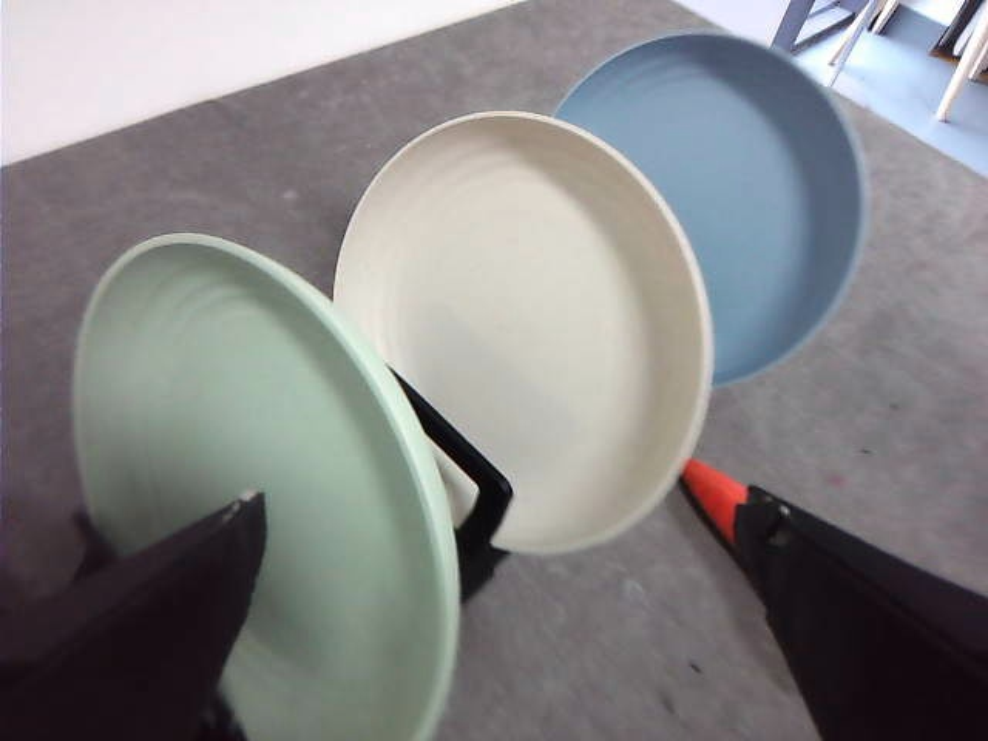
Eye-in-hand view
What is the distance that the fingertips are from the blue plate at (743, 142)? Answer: Approx. 0.336 m
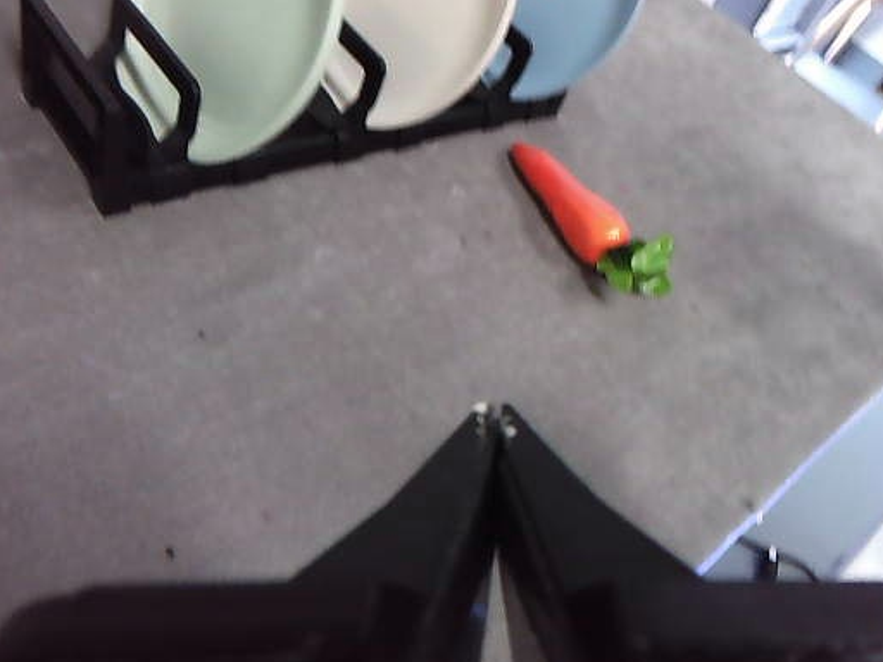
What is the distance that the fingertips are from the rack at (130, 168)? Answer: Approx. 0.395 m
